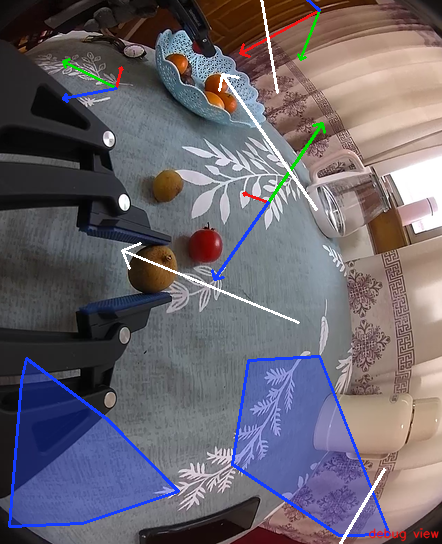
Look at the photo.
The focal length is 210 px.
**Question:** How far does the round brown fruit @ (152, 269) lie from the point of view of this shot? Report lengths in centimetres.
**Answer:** 10 cm.

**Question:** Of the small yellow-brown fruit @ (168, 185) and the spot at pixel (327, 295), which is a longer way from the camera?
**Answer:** I'd go with the spot at pixel (327, 295).

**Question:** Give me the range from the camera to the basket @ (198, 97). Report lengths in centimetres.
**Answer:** Looks like 18 cm.

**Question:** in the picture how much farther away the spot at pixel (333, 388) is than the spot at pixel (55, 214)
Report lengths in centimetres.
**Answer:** Around 26 cm deeper.

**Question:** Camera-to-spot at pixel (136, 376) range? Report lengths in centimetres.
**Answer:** 13 cm, roughly.

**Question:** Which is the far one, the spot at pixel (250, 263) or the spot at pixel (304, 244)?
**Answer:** Probably the spot at pixel (304, 244).

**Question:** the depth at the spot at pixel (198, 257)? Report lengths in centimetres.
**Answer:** It's 18 cm away.

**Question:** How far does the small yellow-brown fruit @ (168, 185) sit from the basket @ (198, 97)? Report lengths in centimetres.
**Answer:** Around 13 cm, point to point.

